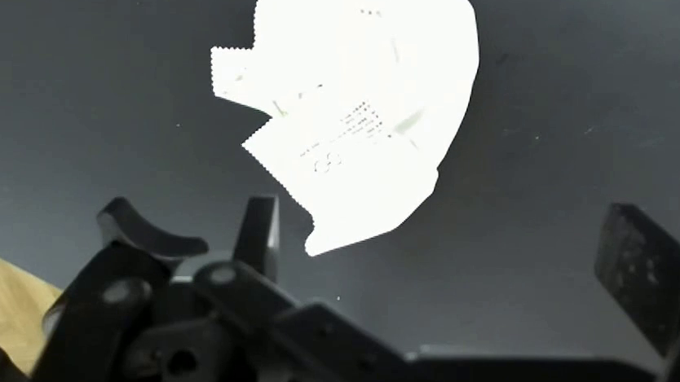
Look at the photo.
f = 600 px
lens-to-point at <315, 239> distance - 41.7 cm.
straight-line distance the point at <125, 151> to the cloth located at <367, 61> - 18.0 cm.
the point at <501, 99> z distance from camera - 34.5 cm.
